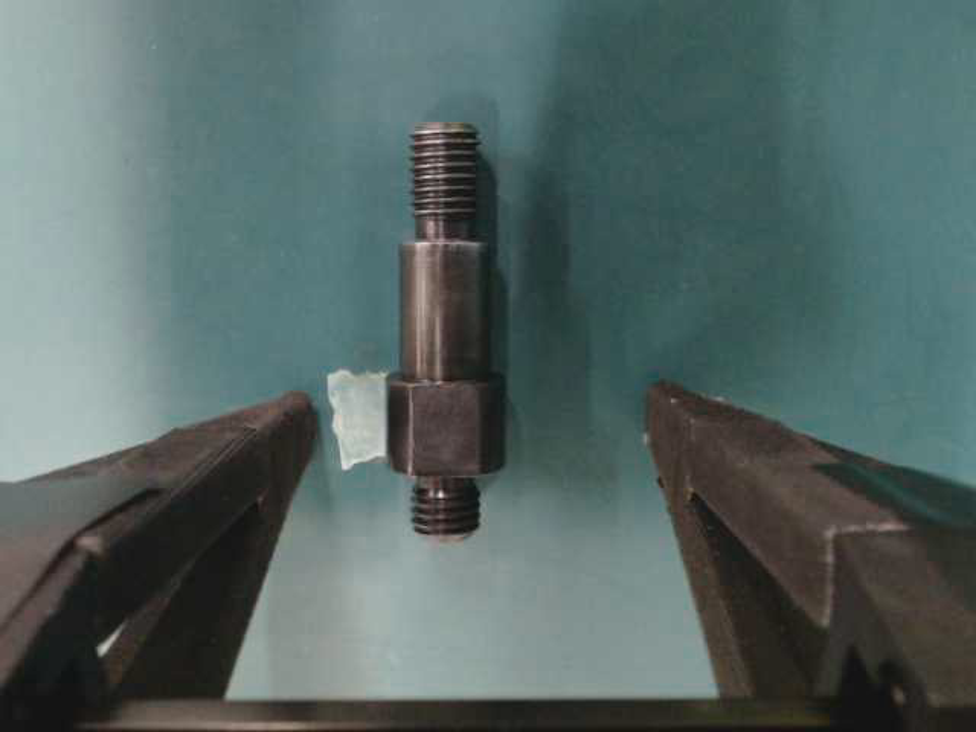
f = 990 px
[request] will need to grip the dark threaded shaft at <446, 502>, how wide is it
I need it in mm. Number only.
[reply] 11
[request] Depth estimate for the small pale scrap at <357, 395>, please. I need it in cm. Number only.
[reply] 16.8
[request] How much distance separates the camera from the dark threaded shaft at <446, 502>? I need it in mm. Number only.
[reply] 158
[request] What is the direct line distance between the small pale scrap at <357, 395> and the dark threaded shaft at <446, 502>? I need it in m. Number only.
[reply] 0.025
